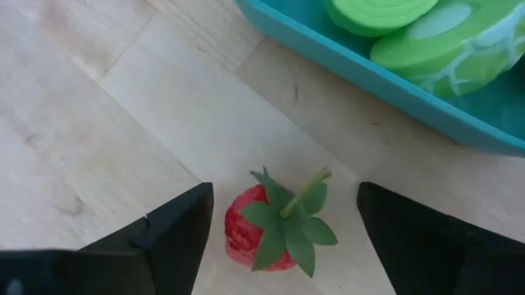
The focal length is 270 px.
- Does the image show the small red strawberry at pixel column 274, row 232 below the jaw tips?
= yes
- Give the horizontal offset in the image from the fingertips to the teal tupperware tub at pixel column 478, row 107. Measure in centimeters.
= right by 7.3
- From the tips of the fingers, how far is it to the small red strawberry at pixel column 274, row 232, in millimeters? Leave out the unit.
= 29
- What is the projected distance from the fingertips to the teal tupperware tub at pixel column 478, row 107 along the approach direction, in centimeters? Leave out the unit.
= 0.5
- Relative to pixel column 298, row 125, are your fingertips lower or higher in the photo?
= lower
